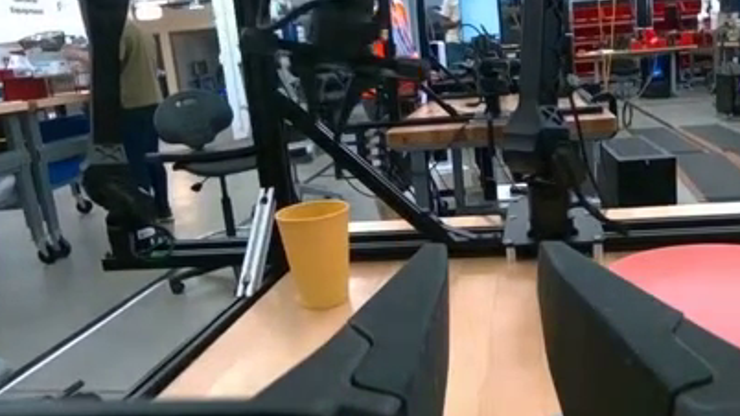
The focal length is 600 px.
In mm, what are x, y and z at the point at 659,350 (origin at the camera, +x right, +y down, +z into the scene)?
(33, 16, 65)

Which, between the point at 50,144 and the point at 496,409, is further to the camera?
the point at 50,144

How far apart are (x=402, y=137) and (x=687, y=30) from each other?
4.481 meters

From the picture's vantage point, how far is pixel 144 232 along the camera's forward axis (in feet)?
3.114

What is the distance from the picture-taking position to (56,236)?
12.817 ft

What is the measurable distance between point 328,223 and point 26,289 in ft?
11.087

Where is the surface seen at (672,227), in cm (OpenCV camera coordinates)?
(39.2, 2.6, 73.4)

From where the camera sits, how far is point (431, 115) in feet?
7.493

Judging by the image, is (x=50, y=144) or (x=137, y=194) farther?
(x=50, y=144)

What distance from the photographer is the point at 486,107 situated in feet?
6.718

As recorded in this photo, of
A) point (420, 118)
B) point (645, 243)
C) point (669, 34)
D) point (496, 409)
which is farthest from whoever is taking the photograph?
point (669, 34)

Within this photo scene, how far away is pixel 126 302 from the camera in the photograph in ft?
9.494

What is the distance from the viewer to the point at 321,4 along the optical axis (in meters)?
0.566

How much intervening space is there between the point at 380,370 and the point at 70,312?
133.71 inches

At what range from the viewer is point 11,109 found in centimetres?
356.1

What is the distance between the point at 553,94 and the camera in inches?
27.85

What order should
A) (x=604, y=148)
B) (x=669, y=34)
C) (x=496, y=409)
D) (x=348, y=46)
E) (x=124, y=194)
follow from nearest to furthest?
1. (x=496, y=409)
2. (x=348, y=46)
3. (x=124, y=194)
4. (x=604, y=148)
5. (x=669, y=34)

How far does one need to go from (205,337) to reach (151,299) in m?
2.667

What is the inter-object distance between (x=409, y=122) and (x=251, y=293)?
1500mm

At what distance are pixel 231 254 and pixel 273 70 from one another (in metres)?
0.267

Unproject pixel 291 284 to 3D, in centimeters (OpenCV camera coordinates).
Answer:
(-9.5, 9.5, 77.9)

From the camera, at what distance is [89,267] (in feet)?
12.334

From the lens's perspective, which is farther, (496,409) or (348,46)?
(348,46)
